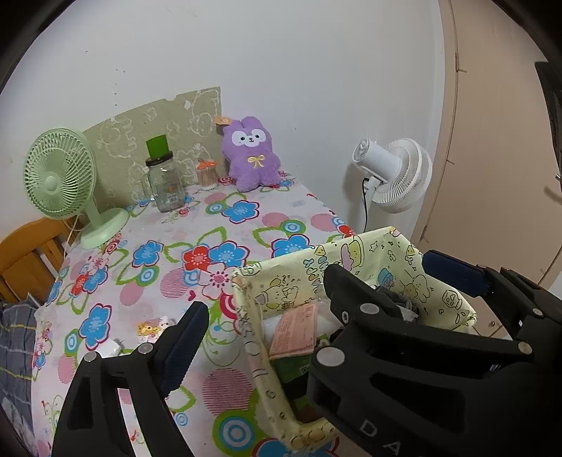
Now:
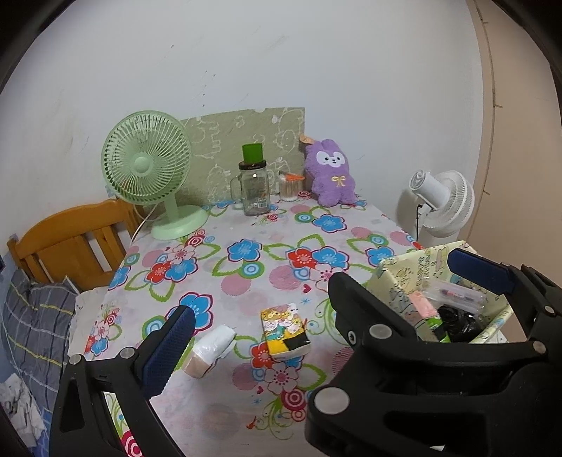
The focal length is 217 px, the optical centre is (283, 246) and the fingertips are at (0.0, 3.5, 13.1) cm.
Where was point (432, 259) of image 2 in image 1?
[332, 259]
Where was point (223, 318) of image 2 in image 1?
[116, 330]
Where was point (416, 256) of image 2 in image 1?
[299, 258]
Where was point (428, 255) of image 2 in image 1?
[322, 255]
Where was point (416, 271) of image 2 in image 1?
[304, 277]
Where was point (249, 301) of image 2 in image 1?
[138, 311]
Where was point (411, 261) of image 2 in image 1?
[287, 267]
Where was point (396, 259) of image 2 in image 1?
[262, 266]
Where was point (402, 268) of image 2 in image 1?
[276, 276]
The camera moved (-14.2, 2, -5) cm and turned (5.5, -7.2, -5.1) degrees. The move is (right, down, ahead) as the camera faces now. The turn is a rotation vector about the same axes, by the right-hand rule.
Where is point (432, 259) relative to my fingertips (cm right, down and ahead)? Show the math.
In image 1: (332, 259)
Lens distortion: too large to triangulate
Estimated depth ≈ 26.3 cm
Right of the camera ≈ 21.8 cm
Down from the camera ≈ 1.9 cm
Offset = (right, down, depth) − fingertips = (21.8, 1.9, 26.3) − (0.0, 3.5, 13.1) = (21.8, -1.6, 13.2) cm
Between the fingers? no
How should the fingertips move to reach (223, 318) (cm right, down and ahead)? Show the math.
In image 1: (116, 330)
Lens distortion: too large to triangulate
Estimated depth ≈ 30.4 cm
Right of the camera ≈ -9.0 cm
Down from the camera ≈ 10.8 cm
Offset = (right, down, depth) − fingertips = (-9.0, 10.8, 30.4) − (0.0, 3.5, 13.1) = (-9.0, 7.3, 17.3) cm
Between the fingers? no
